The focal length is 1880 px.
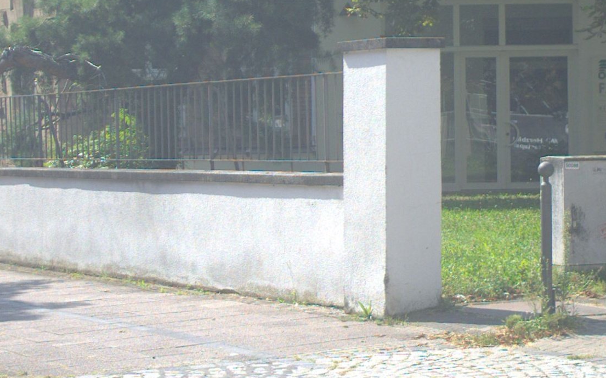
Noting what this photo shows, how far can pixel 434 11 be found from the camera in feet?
89.8

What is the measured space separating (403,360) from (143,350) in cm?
187

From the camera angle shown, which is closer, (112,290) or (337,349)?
(337,349)

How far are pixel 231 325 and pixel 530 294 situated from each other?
2.32 metres

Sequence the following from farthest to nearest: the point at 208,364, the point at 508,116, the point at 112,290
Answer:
the point at 508,116
the point at 112,290
the point at 208,364

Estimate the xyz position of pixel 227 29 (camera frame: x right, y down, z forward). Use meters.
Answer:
(-1.08, -2.27, 26.92)

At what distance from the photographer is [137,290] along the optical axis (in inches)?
636

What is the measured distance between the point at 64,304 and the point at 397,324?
353cm

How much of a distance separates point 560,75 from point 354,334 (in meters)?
27.2

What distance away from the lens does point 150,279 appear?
656 inches

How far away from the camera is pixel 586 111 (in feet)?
128

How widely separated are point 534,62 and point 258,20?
10.1 m

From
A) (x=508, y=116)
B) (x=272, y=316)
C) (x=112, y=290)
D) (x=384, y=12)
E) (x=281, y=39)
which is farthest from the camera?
(x=508, y=116)

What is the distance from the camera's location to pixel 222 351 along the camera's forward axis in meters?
11.9

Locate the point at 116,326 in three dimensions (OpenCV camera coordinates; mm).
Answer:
(-1342, 983, 13499)

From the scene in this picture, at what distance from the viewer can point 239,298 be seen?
15.1 m

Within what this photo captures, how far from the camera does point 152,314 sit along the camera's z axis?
46.5ft

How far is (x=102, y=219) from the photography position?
57.6 ft

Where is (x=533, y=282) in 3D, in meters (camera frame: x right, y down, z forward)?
(1.74, 0.70, 14.24)

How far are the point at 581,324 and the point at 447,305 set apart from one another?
1.31m

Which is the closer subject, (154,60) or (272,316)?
(272,316)

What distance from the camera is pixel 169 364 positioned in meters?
11.4

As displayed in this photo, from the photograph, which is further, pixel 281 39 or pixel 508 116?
pixel 508 116
